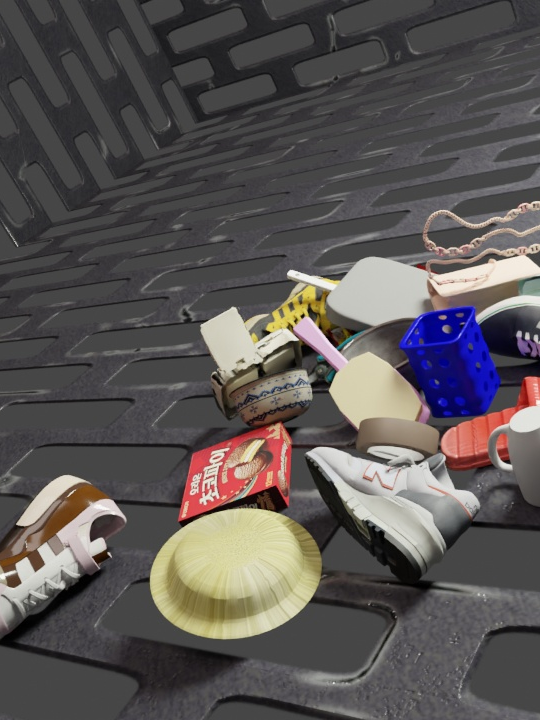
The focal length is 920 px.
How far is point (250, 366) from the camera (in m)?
1.304
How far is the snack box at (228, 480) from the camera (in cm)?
120.1
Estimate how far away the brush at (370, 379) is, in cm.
117.2
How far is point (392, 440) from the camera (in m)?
1.045
